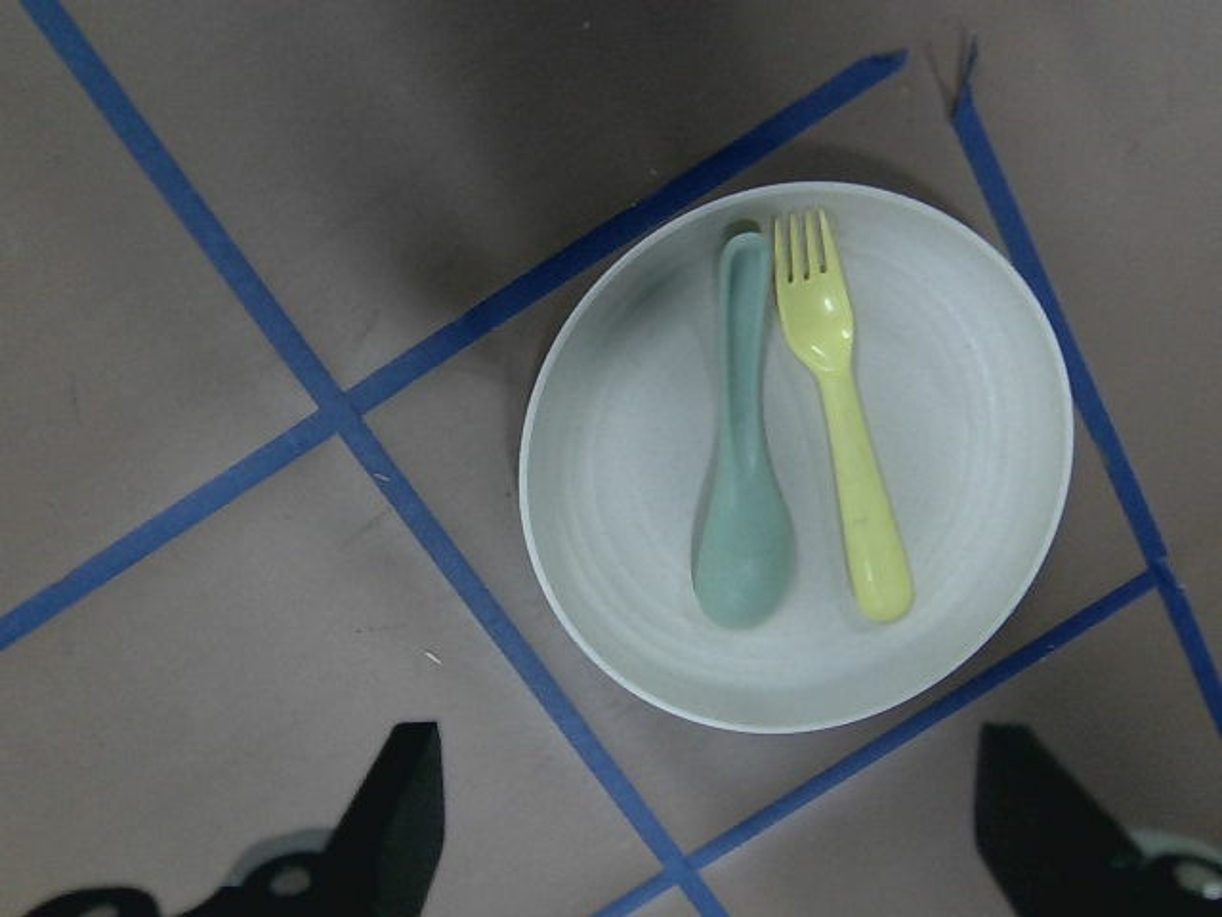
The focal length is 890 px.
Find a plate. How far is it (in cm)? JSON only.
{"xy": [961, 367], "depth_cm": 35.0}
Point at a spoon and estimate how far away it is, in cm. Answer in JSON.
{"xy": [745, 543], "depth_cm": 34.4}
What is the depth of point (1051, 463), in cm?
34.3
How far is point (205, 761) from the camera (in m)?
0.366
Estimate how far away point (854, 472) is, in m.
0.334
